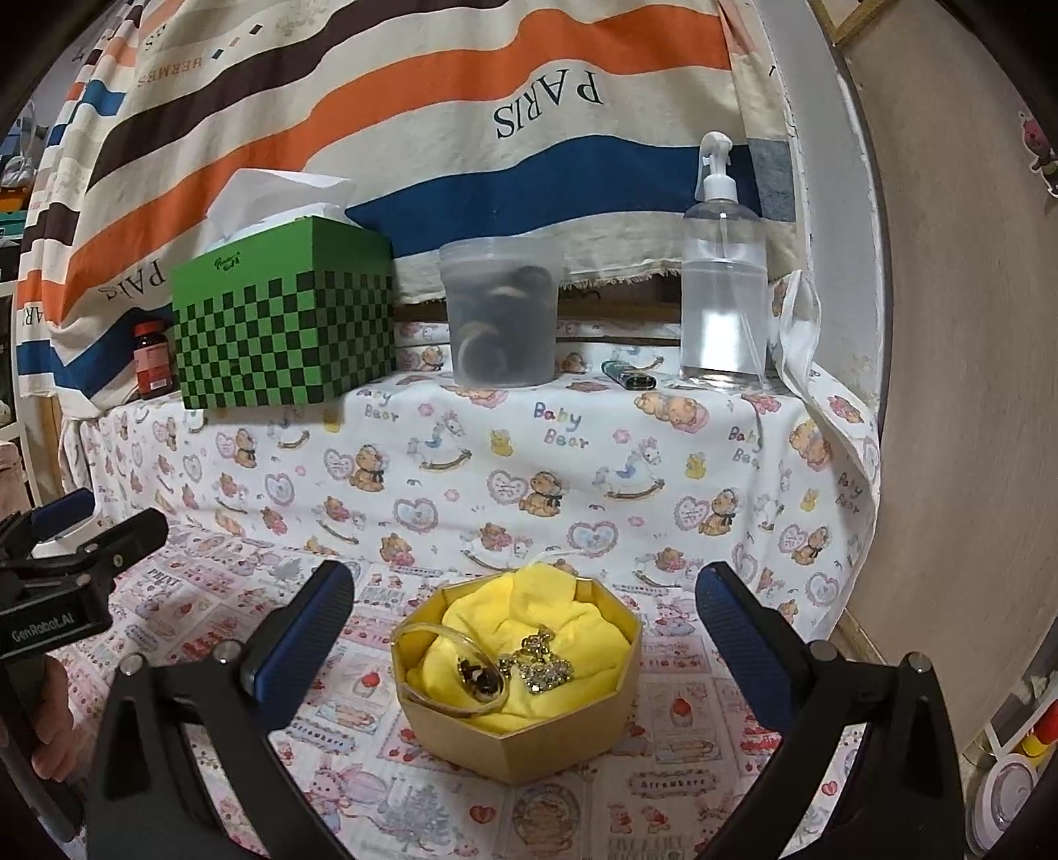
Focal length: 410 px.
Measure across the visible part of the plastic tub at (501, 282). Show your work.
Physical size: about 7.7 cm
Opposite edges: (447, 312), (556, 312)
Size in pixels = 556 - 447 = 109 px
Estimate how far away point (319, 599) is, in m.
0.082
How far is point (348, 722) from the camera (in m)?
0.159
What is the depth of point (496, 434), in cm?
26.5
